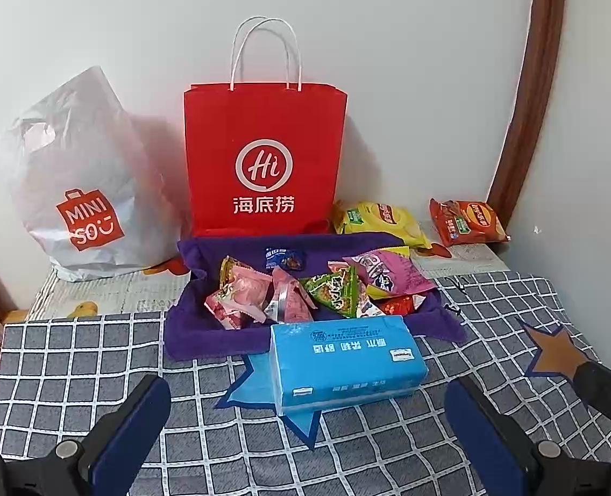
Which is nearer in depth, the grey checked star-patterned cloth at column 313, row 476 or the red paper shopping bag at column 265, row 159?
Looking at the grey checked star-patterned cloth at column 313, row 476 and the red paper shopping bag at column 265, row 159, what sits nearer the lens is the grey checked star-patterned cloth.
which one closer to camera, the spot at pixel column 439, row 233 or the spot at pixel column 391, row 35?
Depth-wise, of the spot at pixel column 439, row 233 and the spot at pixel column 391, row 35, the nearer is the spot at pixel column 391, row 35.
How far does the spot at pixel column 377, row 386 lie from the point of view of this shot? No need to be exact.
The spot at pixel column 377, row 386 appears at a camera distance of 307 mm.
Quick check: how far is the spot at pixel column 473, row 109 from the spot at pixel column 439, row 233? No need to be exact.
The spot at pixel column 439, row 233 lies at a distance from the spot at pixel column 473, row 109 of about 286 mm.
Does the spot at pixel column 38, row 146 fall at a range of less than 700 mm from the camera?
Yes
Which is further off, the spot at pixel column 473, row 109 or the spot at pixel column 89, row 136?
Between the spot at pixel column 473, row 109 and the spot at pixel column 89, row 136, the one lying at greater depth is the spot at pixel column 473, row 109.
